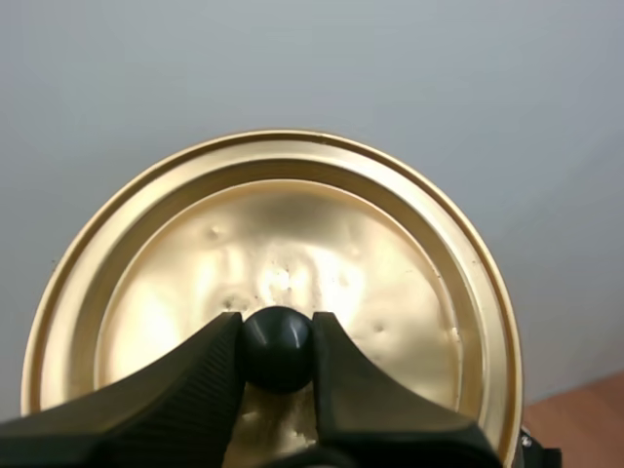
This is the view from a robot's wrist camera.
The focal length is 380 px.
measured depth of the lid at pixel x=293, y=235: 15 cm
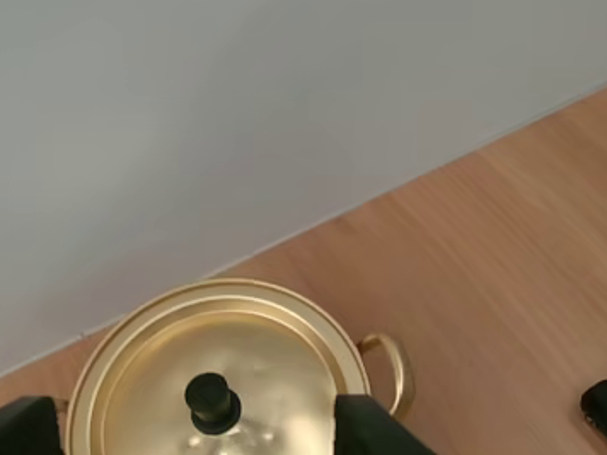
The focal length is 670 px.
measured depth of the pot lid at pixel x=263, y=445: 34 cm
